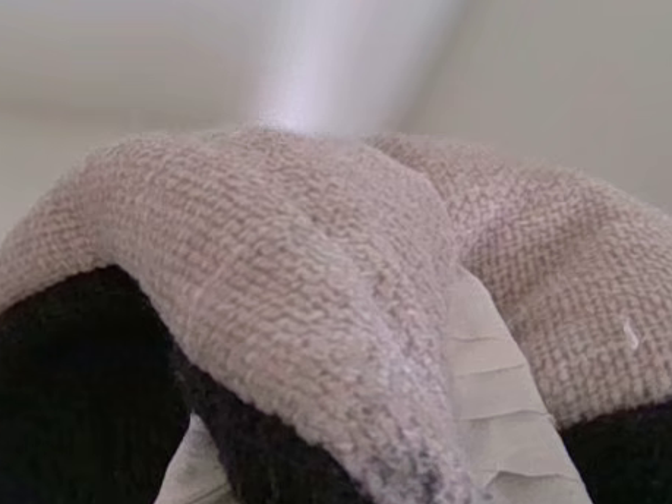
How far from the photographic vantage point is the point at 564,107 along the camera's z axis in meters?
0.71

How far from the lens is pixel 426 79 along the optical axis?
0.84 meters

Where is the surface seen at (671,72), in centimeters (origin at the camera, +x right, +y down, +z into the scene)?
(21.0, -11.2, 62.9)

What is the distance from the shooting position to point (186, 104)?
77.0 centimetres

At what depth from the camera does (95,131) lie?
0.74 metres

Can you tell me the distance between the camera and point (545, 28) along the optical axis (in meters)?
0.73

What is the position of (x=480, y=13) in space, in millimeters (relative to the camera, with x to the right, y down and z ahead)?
(115, -190, 796)

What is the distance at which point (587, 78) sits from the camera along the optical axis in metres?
0.69

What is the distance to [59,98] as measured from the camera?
720 millimetres

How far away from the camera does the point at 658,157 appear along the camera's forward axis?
0.63m

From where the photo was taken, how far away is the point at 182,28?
0.73 m

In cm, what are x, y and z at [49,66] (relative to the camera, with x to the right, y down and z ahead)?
(-21.1, -13.6, 69.9)

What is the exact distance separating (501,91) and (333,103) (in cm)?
14.4
